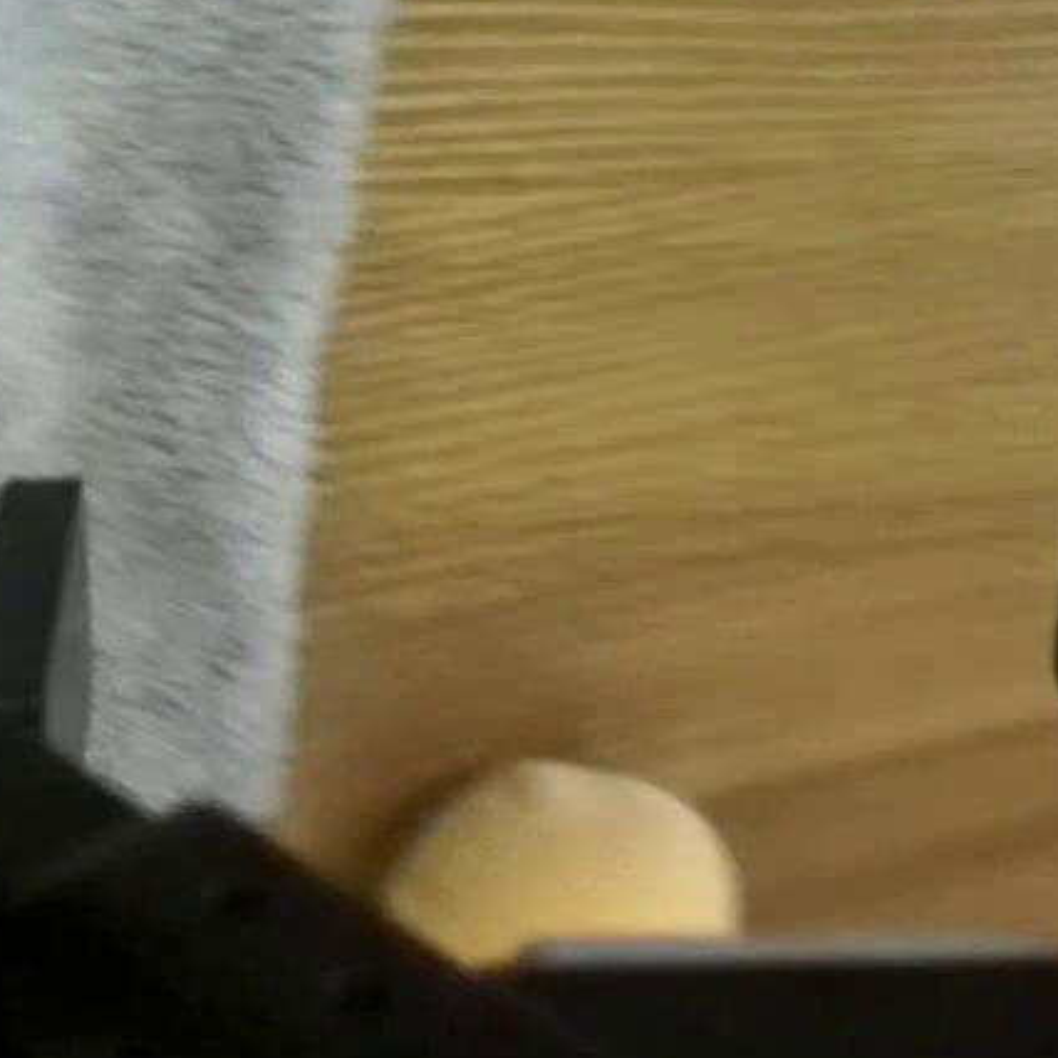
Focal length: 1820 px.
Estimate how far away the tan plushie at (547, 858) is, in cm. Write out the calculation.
Actual span: about 4.9 cm
Edge pixels: (389, 876), (719, 839)
Apparent span = sqrt((719 - 389)^2 + (876 - 839)^2) = 332 px
Distance = focal length * actual span / apparent span = 1820 * 4.9 / 332 = 26.9 cm
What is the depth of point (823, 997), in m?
0.093
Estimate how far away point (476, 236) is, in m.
0.261
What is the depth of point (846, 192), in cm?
27.7
